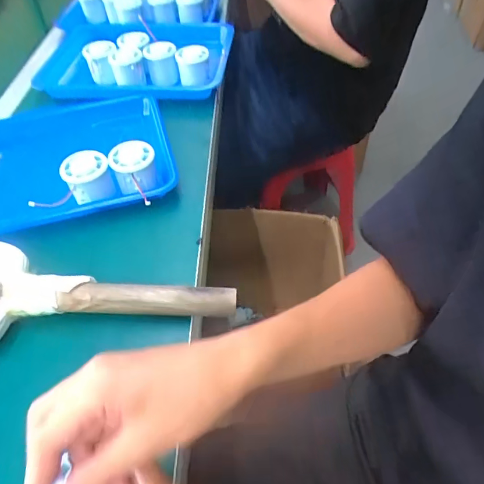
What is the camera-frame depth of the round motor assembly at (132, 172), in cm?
52.6
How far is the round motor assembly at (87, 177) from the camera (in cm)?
52.8
